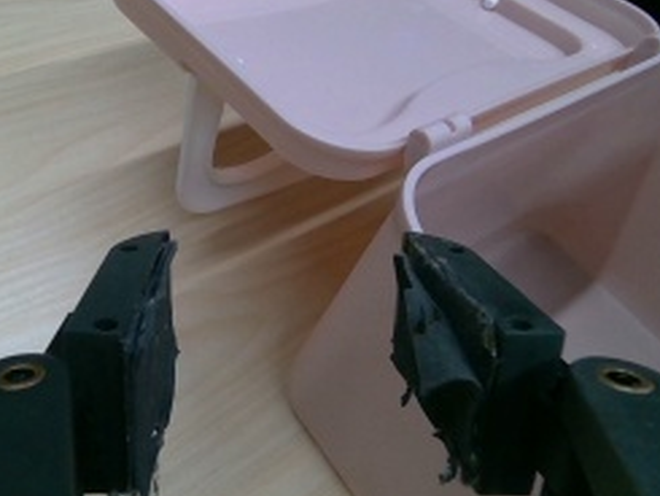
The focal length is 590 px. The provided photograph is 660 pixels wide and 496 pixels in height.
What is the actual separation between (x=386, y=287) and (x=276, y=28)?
13.7 cm

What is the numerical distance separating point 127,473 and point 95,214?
0.217 metres

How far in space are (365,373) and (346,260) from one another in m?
0.113

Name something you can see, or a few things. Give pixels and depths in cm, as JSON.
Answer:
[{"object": "box wall", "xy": [367, 373], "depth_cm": 19.9}]

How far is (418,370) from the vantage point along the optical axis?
9.1 cm

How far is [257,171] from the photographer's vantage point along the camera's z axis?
28.5 cm

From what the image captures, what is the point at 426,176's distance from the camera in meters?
0.175

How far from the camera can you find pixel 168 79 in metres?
0.341

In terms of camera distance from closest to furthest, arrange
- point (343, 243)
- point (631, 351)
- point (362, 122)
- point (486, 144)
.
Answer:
point (486, 144)
point (362, 122)
point (343, 243)
point (631, 351)

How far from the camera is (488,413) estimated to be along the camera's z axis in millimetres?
82

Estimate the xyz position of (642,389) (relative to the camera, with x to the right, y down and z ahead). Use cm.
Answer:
(3.6, 1.7, 7.4)

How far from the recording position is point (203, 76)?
0.651 ft

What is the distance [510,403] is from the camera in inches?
3.23

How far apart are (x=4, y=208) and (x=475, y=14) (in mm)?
254

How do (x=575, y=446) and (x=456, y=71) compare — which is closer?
(x=575, y=446)

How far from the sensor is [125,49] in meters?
0.344

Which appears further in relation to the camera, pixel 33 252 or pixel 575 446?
pixel 33 252

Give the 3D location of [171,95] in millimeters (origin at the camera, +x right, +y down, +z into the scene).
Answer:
(-93, -89, 333)
